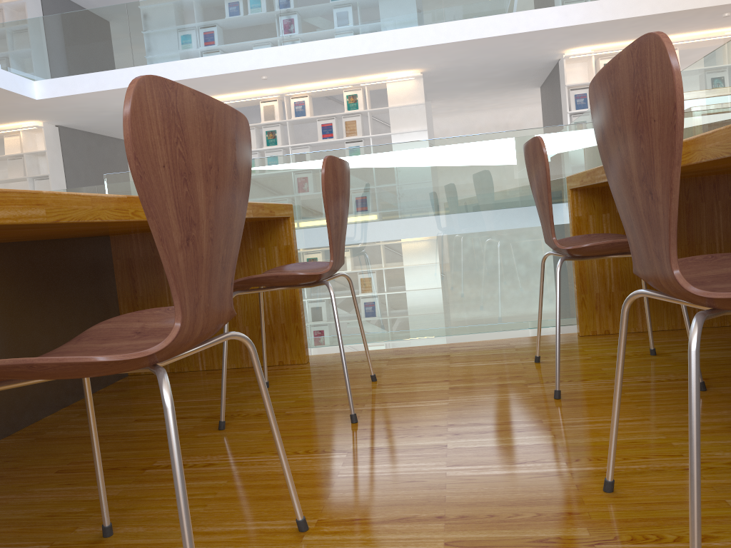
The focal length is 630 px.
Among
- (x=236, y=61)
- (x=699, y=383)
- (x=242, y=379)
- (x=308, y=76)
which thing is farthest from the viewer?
(x=308, y=76)

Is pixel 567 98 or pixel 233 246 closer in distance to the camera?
pixel 233 246

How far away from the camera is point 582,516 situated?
103 centimetres

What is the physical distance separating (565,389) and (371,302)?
94 cm

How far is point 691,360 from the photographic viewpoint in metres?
0.73

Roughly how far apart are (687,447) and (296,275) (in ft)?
3.18

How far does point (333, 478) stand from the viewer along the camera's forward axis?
1291mm

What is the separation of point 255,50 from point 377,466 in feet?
21.7

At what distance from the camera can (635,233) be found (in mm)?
903

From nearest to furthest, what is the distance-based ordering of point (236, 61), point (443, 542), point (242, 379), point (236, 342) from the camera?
point (443, 542) → point (242, 379) → point (236, 342) → point (236, 61)

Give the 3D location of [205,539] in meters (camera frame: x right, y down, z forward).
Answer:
(-0.27, 0.45, 1.09)

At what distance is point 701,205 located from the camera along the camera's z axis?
7.52 ft

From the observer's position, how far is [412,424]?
1.57 metres

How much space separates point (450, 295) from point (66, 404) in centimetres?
142

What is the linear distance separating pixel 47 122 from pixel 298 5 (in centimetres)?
422

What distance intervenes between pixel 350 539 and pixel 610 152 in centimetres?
73

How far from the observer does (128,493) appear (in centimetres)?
132

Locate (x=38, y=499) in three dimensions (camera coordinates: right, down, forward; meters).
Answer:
(-0.69, 0.48, 1.33)

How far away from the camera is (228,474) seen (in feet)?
4.48

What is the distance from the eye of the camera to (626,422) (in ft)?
4.73

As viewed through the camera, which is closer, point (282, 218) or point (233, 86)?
point (282, 218)

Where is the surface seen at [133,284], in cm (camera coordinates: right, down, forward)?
(-90, 4, 246)
